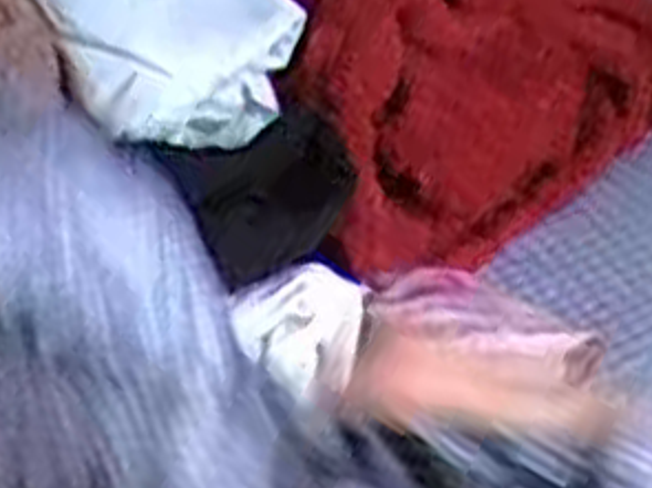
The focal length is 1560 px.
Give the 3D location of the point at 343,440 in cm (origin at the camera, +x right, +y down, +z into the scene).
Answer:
(0.3, 3.4, 27.3)

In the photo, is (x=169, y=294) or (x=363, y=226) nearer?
(x=169, y=294)

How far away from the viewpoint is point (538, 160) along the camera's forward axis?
1.071 metres

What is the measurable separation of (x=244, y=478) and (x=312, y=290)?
1.711 feet

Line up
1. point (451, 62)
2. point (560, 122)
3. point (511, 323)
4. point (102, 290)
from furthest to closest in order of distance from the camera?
1. point (560, 122)
2. point (451, 62)
3. point (511, 323)
4. point (102, 290)

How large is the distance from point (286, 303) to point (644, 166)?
1.421ft

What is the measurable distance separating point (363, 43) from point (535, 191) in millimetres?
211

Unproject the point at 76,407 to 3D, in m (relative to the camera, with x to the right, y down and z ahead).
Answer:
(-0.046, 0.030, 0.289)

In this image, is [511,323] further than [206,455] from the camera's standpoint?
Yes

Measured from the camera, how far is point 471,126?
3.387ft

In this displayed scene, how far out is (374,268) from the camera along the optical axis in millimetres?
908

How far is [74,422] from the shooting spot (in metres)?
0.288

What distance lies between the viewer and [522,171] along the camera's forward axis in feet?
3.520

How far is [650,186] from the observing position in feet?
3.802

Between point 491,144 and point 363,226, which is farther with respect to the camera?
point 491,144

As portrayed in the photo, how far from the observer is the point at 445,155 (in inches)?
42.02

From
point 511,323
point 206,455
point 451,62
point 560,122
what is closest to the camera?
point 206,455

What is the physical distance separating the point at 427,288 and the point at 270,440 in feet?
1.911

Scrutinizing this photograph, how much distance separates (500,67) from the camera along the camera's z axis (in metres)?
1.000

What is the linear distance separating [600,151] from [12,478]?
892mm

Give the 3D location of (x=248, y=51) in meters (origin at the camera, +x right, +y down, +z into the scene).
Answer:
(-0.043, -0.107, 0.862)

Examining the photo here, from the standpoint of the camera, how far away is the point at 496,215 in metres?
1.008

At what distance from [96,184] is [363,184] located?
55.1cm
